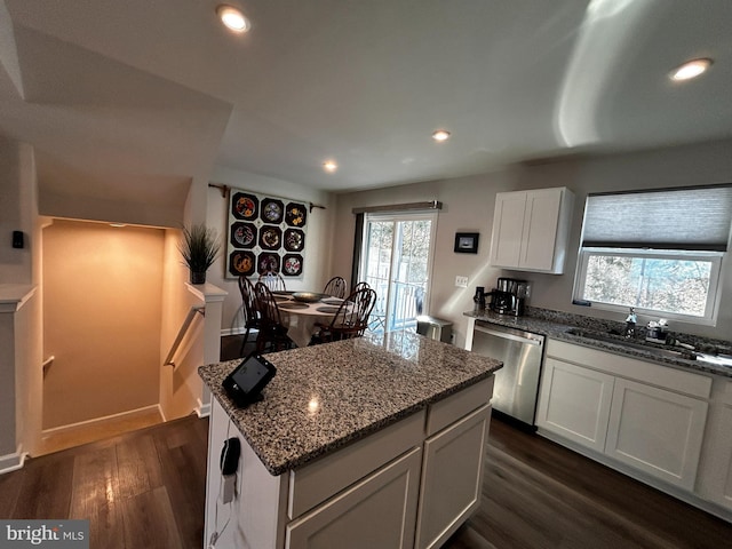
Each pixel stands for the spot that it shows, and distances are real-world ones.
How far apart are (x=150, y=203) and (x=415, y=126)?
2.68 metres

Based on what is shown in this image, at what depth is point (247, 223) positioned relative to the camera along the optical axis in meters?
4.39

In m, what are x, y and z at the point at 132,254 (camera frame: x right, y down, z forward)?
(-2.84, -0.24, 3.65)

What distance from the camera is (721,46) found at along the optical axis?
1.30 m

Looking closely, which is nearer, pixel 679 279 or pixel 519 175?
pixel 679 279

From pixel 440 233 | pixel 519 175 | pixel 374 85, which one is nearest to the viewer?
pixel 374 85

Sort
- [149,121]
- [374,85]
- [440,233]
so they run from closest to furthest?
[374,85] → [149,121] → [440,233]

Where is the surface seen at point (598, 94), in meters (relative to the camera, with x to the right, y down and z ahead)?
(1.33, -1.03, 1.72)

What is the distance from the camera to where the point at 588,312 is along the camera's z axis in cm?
270

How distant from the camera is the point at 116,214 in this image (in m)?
2.90

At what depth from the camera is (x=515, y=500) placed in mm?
1817

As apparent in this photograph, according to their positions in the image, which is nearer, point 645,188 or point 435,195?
point 645,188

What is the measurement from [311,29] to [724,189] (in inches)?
116

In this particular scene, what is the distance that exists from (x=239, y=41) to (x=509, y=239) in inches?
103

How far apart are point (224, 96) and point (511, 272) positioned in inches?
118

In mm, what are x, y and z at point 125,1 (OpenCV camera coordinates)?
(-1009, -1143, 1262)

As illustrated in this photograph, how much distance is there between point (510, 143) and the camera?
2.53 metres

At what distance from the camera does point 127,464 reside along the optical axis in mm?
1824

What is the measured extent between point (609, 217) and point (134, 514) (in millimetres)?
3860

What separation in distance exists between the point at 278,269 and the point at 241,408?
13.2 ft

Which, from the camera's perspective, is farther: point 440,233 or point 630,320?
point 440,233

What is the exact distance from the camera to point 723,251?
6.99 feet

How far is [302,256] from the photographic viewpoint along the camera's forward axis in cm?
510
